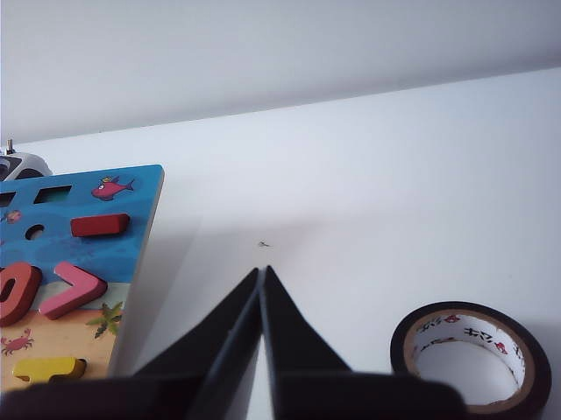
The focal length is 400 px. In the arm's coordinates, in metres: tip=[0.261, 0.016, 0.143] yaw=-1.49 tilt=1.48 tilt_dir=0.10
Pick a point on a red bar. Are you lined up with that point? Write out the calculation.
Red bar: pixel (98, 225)
Going straight down, the gripper lands: below the image
Gap right in the image ≈ -0.112 m
Gap up in the image ≈ 0.103 m
Image right, in the arm's axes = (cos(yaw), sin(yaw)) = (cos(-1.49), sin(-1.49)) = (0.081, -0.997)
Image up, in the arm's axes = (-sin(yaw), cos(yaw)) = (0.997, 0.081)
Move = gap right · image right + gap up · image up = -0.112 · (0.081, -0.997) + 0.103 · (0.997, 0.081) = (0.094, 0.120) m
Target = tip + move = (0.261, 0.016) + (0.094, 0.120) = (0.355, 0.136) m
Distance to move = √(0.094² + 0.120²) = 0.152 m
Lined up (within 0.02 m)? 0.152 ≥ 0.02, so no
